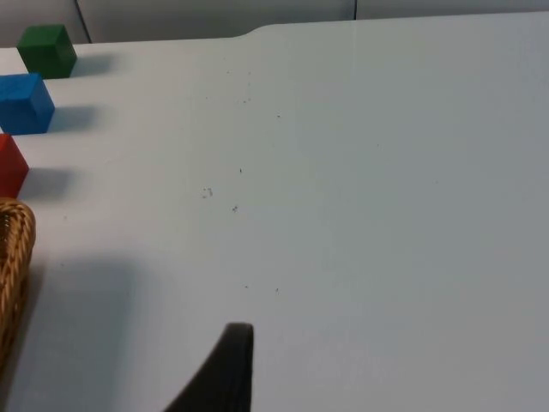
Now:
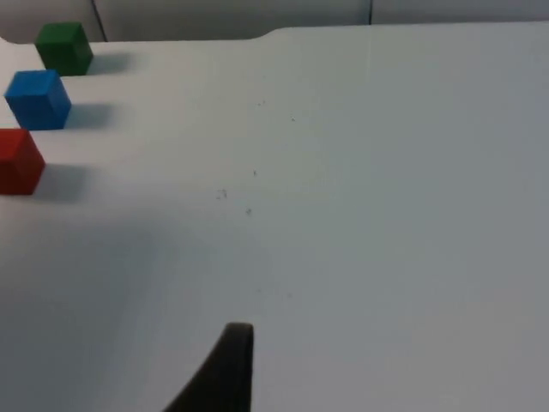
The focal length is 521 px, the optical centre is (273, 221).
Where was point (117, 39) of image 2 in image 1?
[101, 40]
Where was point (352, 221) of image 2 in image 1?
[338, 217]
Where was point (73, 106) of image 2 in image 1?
[56, 109]
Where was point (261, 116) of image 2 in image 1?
[246, 114]
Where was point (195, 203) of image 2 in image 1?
[180, 204]
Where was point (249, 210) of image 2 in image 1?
[235, 209]
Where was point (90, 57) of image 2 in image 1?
[74, 60]
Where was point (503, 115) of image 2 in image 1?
[489, 107]
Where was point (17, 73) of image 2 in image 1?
[0, 77]
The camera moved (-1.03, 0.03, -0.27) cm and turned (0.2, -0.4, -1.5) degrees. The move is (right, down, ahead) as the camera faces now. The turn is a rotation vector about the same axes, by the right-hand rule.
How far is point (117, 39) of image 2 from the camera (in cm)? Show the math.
Same point in image 1: (101, 40)
Lens distortion: small
Without the rotation = (101, 40) rotated by (-0.2, 0.4, 1.5) degrees = (110, 38)
Disparity in x = 110 - 117 = -7 px, too small to triangulate
Depth ≈ 82.4 cm
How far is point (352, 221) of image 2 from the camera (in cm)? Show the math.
Same point in image 1: (338, 217)
Lens distortion: small
Without the rotation = (338, 217) rotated by (-0.2, 0.4, 1.5) degrees = (342, 221)
Disparity in x = 342 - 352 = -10 px
Pixels from centre = 342 - 273 = 69 px
Depth = (focal length * move right - pixels from centre * move ahead) / disparity = (521 * (-1.03) - 69 * (-0.27)) / (-10) = (-536.63 - (-18.63)) / (-10) = -518 / (-10) = 51.8 cm
